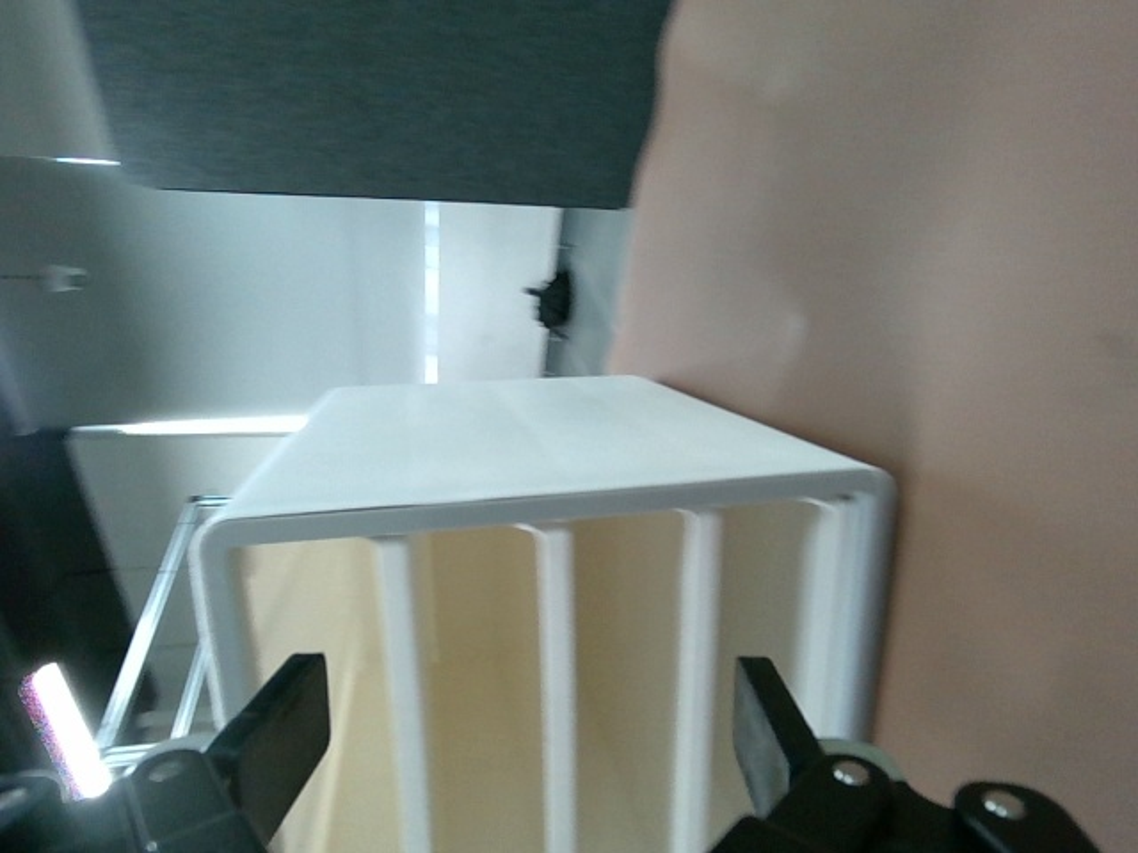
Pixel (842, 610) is two centimetres above the table.
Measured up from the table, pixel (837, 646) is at two centimetres.
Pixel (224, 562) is twenty-nine centimetres above the table.
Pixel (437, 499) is twenty-one centimetres above the table.
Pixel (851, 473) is three centimetres above the table.
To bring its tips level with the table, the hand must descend nineteen centimetres.
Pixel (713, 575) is nine centimetres above the table.
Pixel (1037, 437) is zero centimetres above the table.
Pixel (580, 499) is fifteen centimetres above the table.
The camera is twenty-two centimetres above the table.
